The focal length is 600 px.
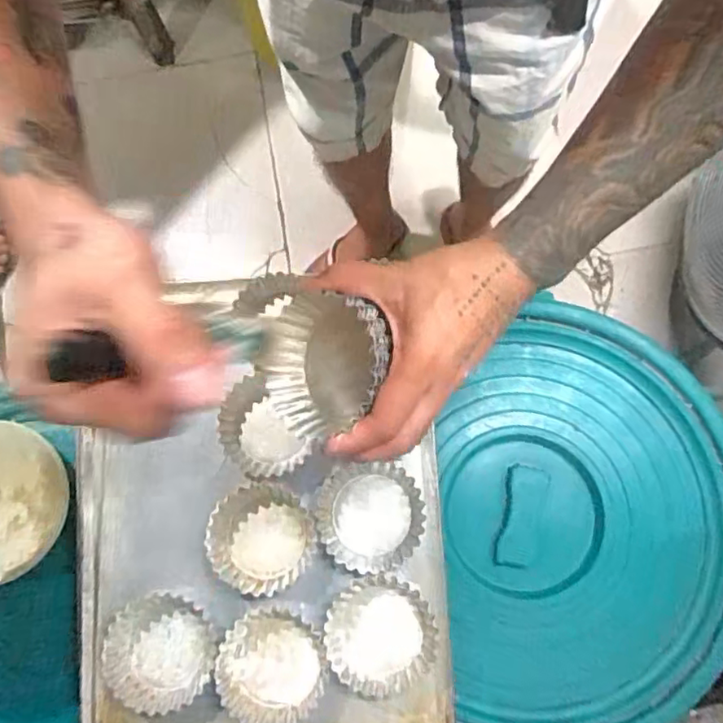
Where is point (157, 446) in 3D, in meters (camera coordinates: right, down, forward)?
(-0.200, 0.083, 0.584)

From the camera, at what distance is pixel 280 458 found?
1.913 feet

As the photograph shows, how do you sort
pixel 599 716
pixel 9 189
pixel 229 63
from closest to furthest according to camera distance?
pixel 9 189 < pixel 599 716 < pixel 229 63

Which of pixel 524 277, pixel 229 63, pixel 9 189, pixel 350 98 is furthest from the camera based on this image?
pixel 229 63

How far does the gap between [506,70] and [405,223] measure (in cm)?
59.7

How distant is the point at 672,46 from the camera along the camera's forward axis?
29.5cm

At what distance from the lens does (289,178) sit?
121.7cm

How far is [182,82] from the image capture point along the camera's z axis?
1.42m

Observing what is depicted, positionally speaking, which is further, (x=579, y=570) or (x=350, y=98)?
(x=350, y=98)

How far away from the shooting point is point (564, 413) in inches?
24.00

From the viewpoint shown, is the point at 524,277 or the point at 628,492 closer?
the point at 524,277

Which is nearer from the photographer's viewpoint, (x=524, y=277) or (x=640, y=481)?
(x=524, y=277)

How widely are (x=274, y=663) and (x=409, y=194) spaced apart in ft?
2.99

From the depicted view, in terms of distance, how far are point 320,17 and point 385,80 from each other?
0.607ft

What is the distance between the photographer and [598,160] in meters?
0.32

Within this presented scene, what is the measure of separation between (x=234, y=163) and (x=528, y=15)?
0.80 metres

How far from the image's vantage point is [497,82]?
61.0cm

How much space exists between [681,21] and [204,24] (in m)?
1.36

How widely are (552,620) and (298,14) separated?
2.042 ft

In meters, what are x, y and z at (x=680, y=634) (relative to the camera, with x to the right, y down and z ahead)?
(0.297, 0.254, 0.555)

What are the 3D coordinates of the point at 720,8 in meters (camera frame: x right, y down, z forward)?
(0.168, -0.165, 0.278)

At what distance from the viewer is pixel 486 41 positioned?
1.915 feet

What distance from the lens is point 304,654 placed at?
548mm
